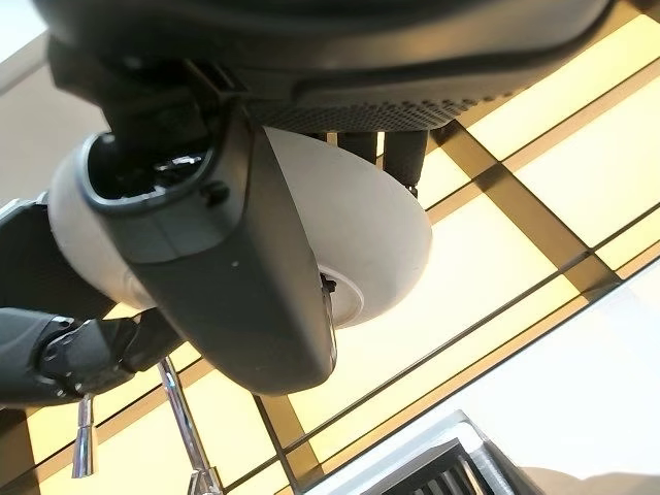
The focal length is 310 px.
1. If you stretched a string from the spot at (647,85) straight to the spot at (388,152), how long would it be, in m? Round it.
Taking depth into account, the spot at (647,85) and the spot at (388,152) are 1.08m apart.
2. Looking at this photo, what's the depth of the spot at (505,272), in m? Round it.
The camera sees the spot at (505,272) at a depth of 0.67m.
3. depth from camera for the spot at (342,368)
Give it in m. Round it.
The distance between the lens and the spot at (342,368) is 0.65m.
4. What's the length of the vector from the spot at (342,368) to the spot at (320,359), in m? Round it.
A straight line from the spot at (342,368) to the spot at (320,359) would be 0.60m long.
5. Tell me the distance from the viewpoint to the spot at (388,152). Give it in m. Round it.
The image puts the spot at (388,152) at a depth of 0.12m.
